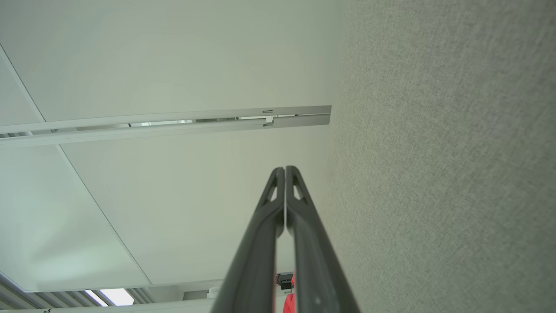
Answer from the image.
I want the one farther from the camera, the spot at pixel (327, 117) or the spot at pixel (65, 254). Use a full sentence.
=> Out of the spot at pixel (327, 117) and the spot at pixel (65, 254), the one further from the camera is the spot at pixel (65, 254).
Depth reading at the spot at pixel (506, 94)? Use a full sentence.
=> In this image, the depth of the spot at pixel (506, 94) is roughly 10.9 centimeters.
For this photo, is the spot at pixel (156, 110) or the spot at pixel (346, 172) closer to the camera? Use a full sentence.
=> Comparing the spot at pixel (156, 110) with the spot at pixel (346, 172), the nearer to the camera is the spot at pixel (346, 172).
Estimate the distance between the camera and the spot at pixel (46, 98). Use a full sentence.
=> The depth of the spot at pixel (46, 98) is 67.4 centimeters.
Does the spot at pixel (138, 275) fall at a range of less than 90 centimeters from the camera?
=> No
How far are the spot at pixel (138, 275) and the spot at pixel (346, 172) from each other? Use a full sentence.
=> The distance of the spot at pixel (138, 275) from the spot at pixel (346, 172) is about 147.5 centimeters.
